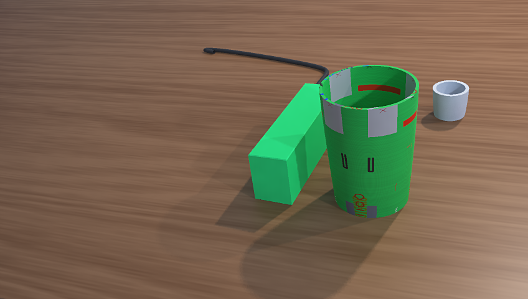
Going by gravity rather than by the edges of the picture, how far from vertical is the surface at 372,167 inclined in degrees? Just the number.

4

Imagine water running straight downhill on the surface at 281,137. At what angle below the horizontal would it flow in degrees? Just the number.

0

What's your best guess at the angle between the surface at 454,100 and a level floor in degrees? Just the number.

88

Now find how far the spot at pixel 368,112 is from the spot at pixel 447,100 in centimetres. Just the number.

20.7

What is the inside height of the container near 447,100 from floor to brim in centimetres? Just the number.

2.4

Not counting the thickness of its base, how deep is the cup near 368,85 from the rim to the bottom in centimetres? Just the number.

11.1

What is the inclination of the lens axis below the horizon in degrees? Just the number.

32

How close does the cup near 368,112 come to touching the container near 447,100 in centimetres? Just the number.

11.6

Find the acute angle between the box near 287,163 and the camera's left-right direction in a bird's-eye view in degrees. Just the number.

66

